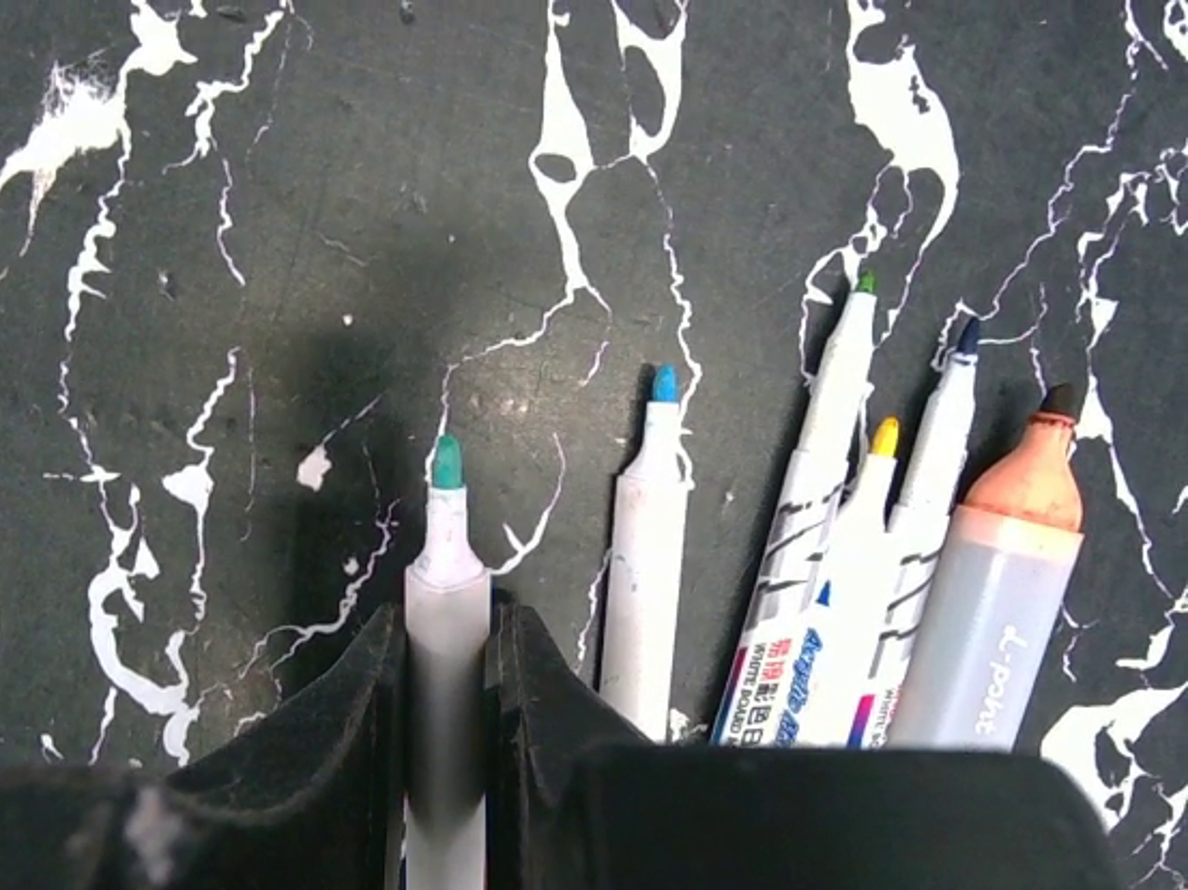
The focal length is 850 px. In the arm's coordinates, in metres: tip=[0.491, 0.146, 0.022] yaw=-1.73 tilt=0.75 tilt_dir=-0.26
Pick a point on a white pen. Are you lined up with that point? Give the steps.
White pen: at (447, 648)
Spot straight below the gripper: (456, 619)
Error right in the image ≈ -0.002 m
Error up in the image ≈ 0.000 m
Image right, in the arm's axes = (cos(yaw), sin(yaw)) = (cos(-1.73), sin(-1.73)) = (-0.159, -0.987)
Image up, in the arm's axes = (-sin(yaw), cos(yaw)) = (0.987, -0.159)
Move = error right · image right + error up · image up = -0.002 · (-0.159, -0.987) + 0.000 · (0.987, -0.159) = (0.000, 0.002) m
Goal = tip + move = (0.491, 0.146) + (0.000, 0.002) = (0.491, 0.148) m
Distance to move = √(0.000² + 0.002²) = 0.002 m
Lined up (within 0.02 m)? 0.002 < 0.02, so yes
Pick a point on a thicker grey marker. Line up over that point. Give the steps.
Thicker grey marker: at (1006, 613)
Spot straight below the gripper: (456, 619)
Error right in the image ≈ 0.100 m
Error up in the image ≈ 0.001 m
Image right, in the arm's axes = (cos(yaw), sin(yaw)) = (cos(-1.73), sin(-1.73)) = (-0.159, -0.987)
Image up, in the arm's axes = (-sin(yaw), cos(yaw)) = (0.987, -0.159)
Move = error right · image right + error up · image up = 0.100 · (-0.159, -0.987) + 0.001 · (0.987, -0.159) = (-0.015, -0.099) m
Goal = tip + move = (0.491, 0.146) + (-0.015, -0.099) = (0.476, 0.047) m
Distance to move = √((-0.015)² + (-0.099)²) = 0.100 m
Already lined up (within 0.02 m)? 0.100 ≥ 0.02, so no
